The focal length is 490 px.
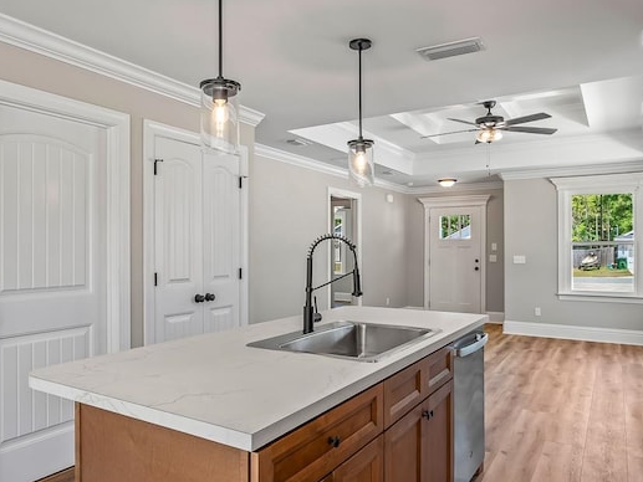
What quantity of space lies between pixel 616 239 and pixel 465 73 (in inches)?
182

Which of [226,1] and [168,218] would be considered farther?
[168,218]

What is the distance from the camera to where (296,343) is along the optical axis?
208 cm

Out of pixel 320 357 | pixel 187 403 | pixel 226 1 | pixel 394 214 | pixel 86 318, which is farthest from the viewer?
pixel 394 214

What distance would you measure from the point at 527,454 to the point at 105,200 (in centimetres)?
301

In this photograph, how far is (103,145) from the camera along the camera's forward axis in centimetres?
298

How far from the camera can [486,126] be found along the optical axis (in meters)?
4.75

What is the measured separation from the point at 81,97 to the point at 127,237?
33.7 inches

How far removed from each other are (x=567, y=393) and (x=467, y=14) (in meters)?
3.40

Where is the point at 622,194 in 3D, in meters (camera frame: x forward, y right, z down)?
(6.55, 4.02, -0.62)

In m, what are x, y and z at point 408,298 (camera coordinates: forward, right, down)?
(9.18, 1.63, 1.08)

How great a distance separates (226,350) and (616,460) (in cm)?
255

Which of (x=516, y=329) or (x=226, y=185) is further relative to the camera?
(x=516, y=329)

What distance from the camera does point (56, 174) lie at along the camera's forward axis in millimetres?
2722

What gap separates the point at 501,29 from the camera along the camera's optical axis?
2.59 meters

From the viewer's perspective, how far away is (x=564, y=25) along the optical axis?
8.34ft

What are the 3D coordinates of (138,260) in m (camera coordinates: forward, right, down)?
(3.14, -1.17, 0.12)

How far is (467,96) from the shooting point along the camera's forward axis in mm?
3740

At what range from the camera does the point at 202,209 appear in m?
3.63

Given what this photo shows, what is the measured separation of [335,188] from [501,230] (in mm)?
3283

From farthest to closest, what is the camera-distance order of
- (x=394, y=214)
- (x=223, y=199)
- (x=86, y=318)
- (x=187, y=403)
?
(x=394, y=214) > (x=223, y=199) > (x=86, y=318) > (x=187, y=403)

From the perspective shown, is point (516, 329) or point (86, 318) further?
point (516, 329)

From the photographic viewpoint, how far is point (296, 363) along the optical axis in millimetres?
1644
